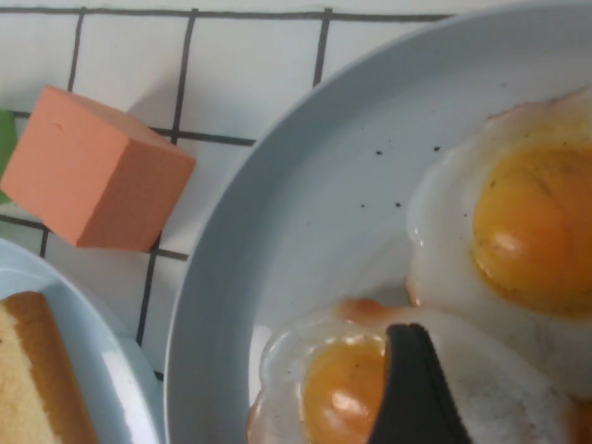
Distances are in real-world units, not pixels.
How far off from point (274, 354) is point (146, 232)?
0.06 meters

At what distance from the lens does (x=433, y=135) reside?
0.16 metres

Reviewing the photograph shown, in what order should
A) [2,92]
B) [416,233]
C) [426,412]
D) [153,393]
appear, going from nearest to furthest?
1. [426,412]
2. [416,233]
3. [153,393]
4. [2,92]

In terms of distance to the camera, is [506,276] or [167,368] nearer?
[506,276]

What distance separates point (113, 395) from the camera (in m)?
0.20

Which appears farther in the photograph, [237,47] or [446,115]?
[237,47]

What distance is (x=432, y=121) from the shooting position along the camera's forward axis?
0.526 feet

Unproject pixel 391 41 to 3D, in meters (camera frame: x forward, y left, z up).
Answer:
(0.152, -0.026, 0.049)

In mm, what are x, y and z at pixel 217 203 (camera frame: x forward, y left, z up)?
(171, 24, 6)

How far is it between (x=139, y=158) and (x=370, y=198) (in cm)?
7.1

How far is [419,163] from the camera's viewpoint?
0.526ft

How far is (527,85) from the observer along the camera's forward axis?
5.88 inches

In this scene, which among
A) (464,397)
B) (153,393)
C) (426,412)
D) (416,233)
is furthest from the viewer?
(153,393)

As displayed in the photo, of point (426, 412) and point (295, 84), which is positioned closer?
point (426, 412)

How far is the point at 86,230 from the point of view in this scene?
6.59 inches

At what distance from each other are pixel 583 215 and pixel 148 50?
0.16 metres

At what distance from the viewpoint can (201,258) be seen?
174 mm

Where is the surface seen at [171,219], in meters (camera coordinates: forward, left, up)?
(0.197, 0.044, 0.001)

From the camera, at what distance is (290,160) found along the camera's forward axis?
17.6 centimetres

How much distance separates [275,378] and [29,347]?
0.09 metres

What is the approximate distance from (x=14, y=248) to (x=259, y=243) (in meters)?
0.09

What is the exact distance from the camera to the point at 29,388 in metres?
0.18
